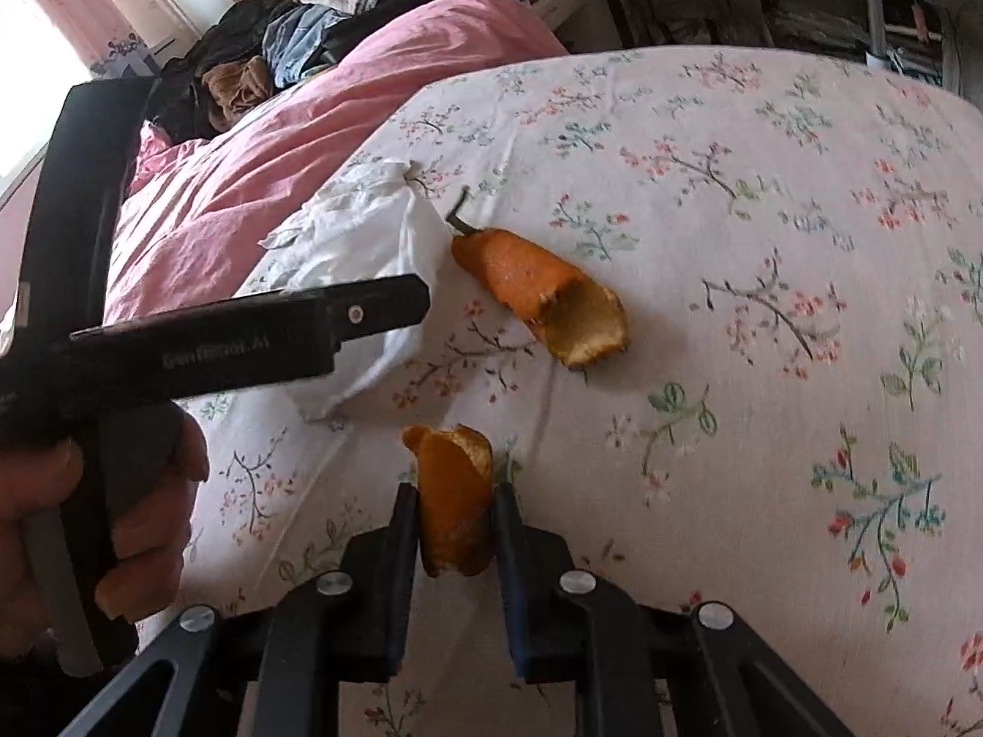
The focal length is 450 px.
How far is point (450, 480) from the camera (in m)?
0.113
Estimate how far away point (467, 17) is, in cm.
43.6
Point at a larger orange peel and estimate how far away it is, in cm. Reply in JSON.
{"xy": [543, 295], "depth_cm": 14.4}
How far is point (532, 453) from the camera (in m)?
0.138
